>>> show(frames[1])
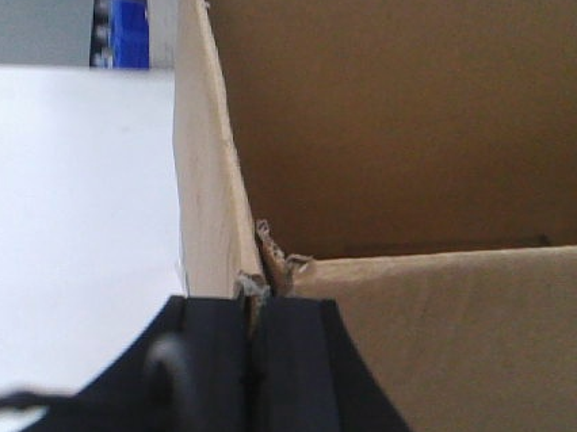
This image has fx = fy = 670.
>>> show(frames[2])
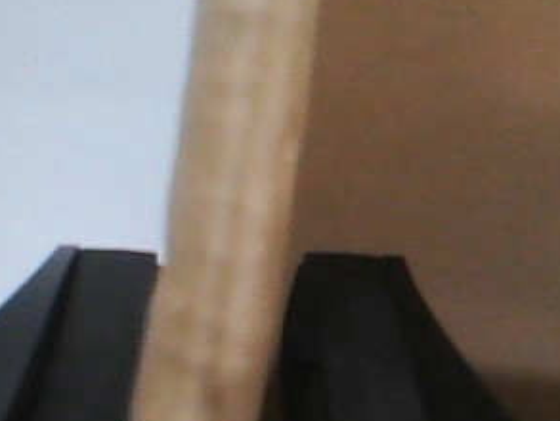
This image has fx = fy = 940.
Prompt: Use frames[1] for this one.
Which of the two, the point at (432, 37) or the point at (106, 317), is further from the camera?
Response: The point at (106, 317).

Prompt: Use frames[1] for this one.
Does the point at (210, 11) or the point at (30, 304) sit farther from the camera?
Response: The point at (30, 304).

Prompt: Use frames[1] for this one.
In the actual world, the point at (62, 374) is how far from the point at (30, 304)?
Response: 7.5cm.

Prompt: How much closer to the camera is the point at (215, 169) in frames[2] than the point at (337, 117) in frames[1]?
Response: 40.7cm.

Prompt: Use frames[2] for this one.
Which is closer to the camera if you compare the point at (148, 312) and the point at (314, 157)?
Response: The point at (148, 312).

